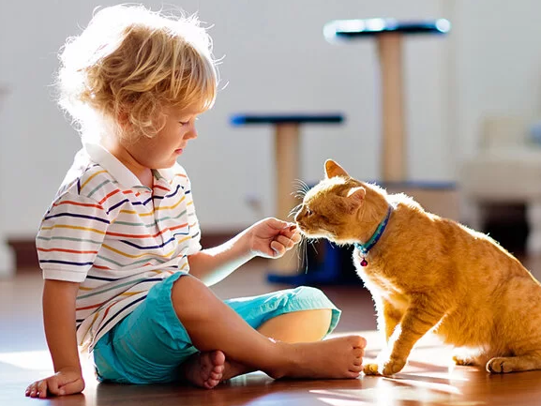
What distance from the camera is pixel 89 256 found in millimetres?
2985

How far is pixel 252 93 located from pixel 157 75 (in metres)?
6.23

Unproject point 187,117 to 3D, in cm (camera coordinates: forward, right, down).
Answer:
(319, -15, -15)

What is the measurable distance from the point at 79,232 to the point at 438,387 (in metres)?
0.66

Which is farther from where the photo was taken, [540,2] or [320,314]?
[540,2]

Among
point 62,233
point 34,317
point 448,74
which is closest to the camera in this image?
point 62,233

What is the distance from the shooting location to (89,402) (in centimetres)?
293

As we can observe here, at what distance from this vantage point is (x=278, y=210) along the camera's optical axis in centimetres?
710

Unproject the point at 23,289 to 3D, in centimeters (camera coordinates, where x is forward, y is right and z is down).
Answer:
(682, -94, 33)

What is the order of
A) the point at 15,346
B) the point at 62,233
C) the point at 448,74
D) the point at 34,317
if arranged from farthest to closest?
the point at 448,74 > the point at 34,317 > the point at 15,346 > the point at 62,233

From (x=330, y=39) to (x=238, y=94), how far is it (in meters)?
0.59

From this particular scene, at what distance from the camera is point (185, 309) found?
2.93 meters

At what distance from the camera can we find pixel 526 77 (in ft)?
32.9

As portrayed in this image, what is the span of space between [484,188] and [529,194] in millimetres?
470

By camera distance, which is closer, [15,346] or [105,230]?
[105,230]

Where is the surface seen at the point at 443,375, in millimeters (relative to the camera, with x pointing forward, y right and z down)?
(3297, 317, 317)

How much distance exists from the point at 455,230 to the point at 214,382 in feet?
1.86

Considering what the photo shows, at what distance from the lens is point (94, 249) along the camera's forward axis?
9.85ft

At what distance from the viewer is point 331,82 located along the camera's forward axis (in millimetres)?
9533

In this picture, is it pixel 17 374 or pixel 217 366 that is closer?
pixel 217 366

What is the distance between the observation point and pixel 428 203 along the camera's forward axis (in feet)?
21.9

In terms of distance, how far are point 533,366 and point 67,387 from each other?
88cm

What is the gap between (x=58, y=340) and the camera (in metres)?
2.95
